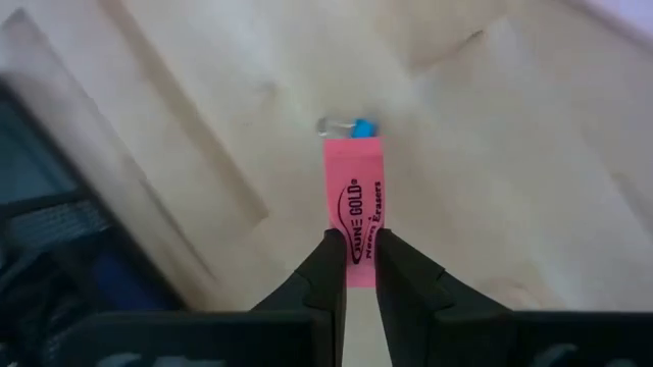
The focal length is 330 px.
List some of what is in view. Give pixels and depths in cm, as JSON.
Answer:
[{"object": "tiny blue eraser", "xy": [361, 128], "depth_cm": 14.7}, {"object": "pink eraser", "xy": [355, 184], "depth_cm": 11.2}]

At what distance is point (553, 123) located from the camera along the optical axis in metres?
0.141

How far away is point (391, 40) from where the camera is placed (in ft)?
0.478

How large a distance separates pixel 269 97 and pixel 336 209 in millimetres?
74

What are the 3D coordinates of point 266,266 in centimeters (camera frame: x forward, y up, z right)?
(17.0, -4.1, -3.2)

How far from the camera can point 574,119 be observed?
13.9cm

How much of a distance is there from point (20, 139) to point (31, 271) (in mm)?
82

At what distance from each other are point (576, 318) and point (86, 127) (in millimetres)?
212

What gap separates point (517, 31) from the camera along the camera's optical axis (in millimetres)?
138

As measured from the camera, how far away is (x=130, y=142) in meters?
0.170

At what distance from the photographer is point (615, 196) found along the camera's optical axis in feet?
0.461

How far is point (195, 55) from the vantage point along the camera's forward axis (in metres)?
0.159

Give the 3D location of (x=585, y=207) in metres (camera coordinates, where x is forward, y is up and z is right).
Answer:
(0.143, -0.009, 0.112)

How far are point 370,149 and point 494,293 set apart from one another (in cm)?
9.8

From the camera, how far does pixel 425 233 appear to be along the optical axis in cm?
15.5
